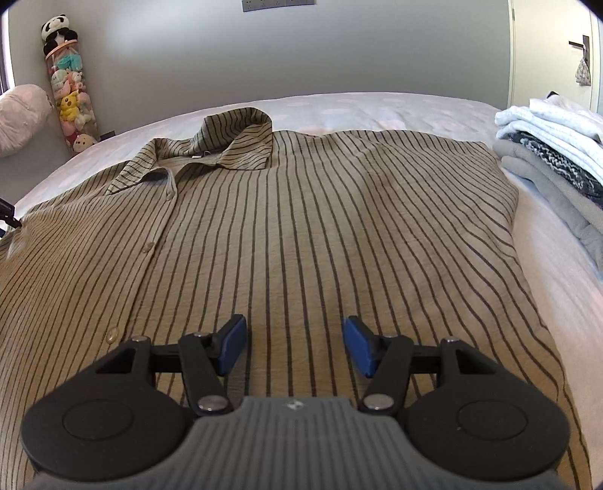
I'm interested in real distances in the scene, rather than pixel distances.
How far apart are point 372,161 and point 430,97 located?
767mm

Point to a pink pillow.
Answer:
(22, 117)

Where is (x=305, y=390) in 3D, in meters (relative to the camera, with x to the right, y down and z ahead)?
(0.005, 0.070, 0.132)

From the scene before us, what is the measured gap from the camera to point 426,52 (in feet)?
4.325

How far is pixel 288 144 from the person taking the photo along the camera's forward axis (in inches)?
15.84

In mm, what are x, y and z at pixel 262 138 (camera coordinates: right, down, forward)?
(-52, -181, 419)

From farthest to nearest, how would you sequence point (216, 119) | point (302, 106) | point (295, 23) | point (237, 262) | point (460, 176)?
1. point (295, 23)
2. point (302, 106)
3. point (216, 119)
4. point (460, 176)
5. point (237, 262)

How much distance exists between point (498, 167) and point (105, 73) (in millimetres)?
2148

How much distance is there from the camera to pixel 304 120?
558mm

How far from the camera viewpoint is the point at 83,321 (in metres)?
0.177

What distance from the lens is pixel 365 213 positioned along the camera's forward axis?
0.250 metres

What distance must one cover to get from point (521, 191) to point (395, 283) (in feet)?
0.849

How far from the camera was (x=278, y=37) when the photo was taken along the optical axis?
4.256 feet

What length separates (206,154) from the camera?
1.410ft

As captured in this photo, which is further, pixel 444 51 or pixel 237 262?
pixel 444 51

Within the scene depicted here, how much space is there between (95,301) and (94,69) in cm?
206.3

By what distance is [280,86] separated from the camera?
148.9cm

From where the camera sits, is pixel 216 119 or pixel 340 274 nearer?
pixel 340 274
